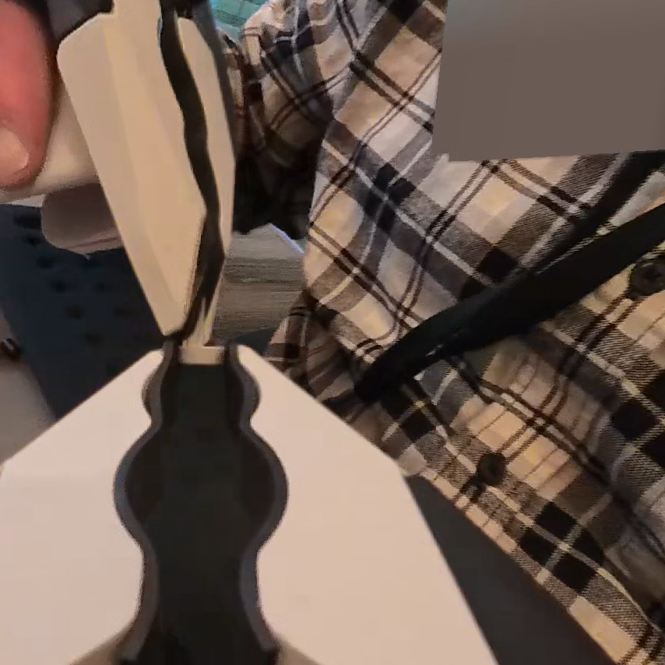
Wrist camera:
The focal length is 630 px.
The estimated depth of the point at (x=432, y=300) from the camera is 274 mm.
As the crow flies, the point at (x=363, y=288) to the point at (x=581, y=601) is 151 mm.
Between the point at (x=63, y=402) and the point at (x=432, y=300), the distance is 160 mm.
